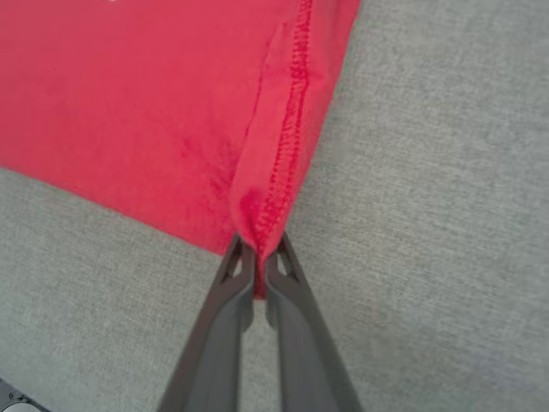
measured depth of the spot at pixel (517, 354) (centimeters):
12.2
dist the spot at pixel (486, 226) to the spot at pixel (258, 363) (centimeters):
10.4
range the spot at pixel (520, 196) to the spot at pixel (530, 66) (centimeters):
5.5
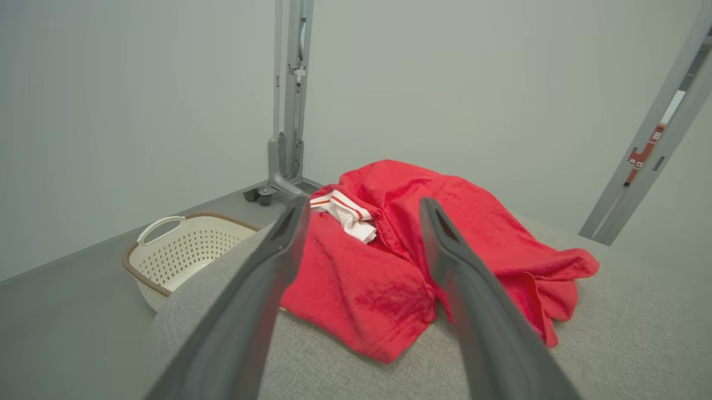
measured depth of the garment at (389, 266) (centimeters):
26.0
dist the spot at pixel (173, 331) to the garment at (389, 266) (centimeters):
21.2
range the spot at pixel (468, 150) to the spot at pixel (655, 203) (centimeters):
45.0
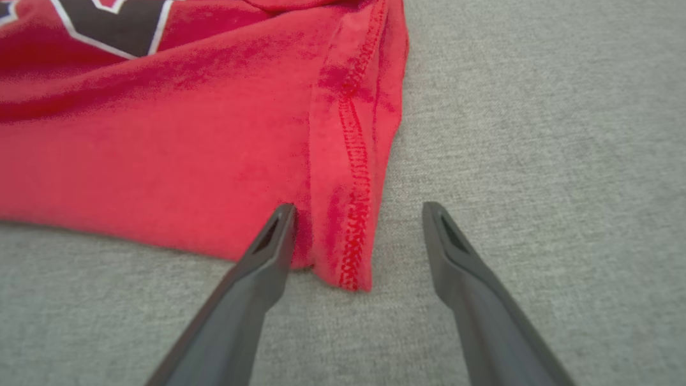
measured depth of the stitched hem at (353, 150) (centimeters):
11.1
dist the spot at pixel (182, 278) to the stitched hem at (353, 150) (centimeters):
7.3
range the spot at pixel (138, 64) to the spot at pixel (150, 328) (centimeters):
11.2
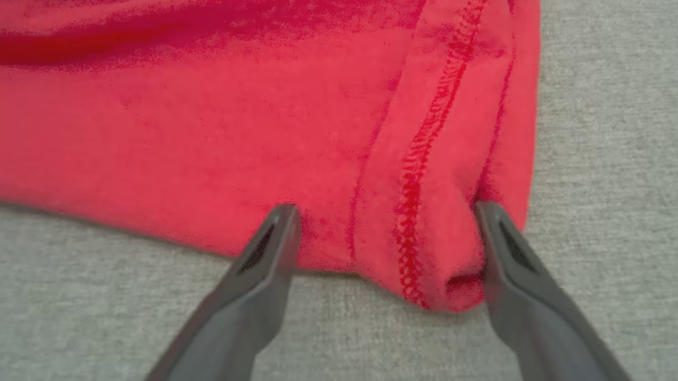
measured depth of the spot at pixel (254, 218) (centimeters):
11.5
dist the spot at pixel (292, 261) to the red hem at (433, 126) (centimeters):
5.0
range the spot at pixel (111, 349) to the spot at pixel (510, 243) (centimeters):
9.4
